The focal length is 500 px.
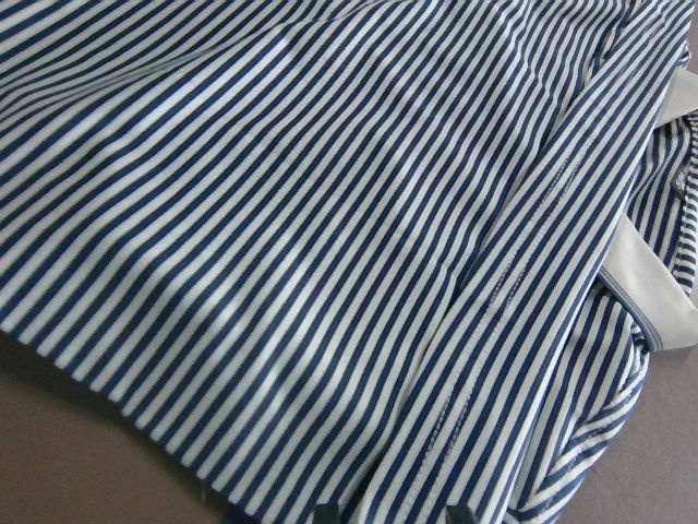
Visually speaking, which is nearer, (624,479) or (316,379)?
(316,379)

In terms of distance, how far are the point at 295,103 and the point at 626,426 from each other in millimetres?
204

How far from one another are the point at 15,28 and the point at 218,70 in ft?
0.263

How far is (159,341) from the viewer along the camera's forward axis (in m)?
0.169

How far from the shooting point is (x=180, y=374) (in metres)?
0.168

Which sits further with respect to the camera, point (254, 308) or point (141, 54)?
point (141, 54)

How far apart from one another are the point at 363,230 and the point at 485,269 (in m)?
0.056

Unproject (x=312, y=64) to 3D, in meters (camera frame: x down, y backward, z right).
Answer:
(-0.093, -0.241, -0.018)

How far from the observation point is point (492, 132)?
256 mm

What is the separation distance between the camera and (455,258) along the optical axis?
0.723 ft

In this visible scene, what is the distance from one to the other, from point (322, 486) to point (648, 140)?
25.9 cm

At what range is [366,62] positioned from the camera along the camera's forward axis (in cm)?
25.2

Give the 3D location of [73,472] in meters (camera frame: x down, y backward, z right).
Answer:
(0.064, -0.151, -0.083)

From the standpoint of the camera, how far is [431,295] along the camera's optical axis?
0.209 meters

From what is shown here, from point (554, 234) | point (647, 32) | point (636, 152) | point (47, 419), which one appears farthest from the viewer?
point (647, 32)

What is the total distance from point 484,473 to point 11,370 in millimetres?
160

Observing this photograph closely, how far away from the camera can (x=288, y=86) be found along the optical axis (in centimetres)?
23.2

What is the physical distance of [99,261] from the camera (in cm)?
16.9

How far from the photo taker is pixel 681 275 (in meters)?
0.252

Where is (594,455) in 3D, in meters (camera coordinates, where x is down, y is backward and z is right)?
(0.080, -0.205, 0.100)

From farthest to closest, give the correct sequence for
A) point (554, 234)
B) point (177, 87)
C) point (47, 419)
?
point (554, 234)
point (177, 87)
point (47, 419)
